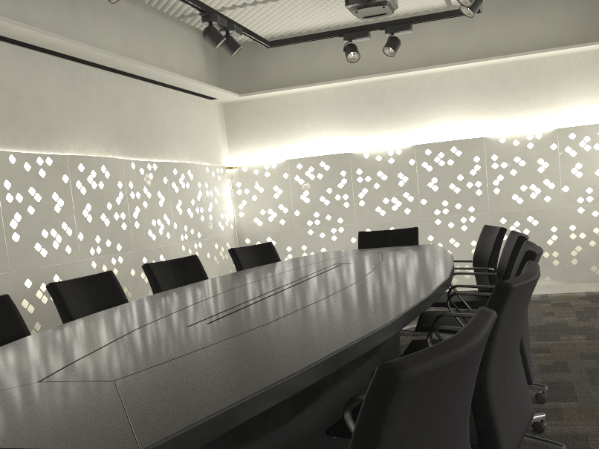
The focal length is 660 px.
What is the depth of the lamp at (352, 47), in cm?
435.1
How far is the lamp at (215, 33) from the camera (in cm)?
369.6
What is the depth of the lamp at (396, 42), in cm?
428.1
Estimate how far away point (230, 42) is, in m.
3.846
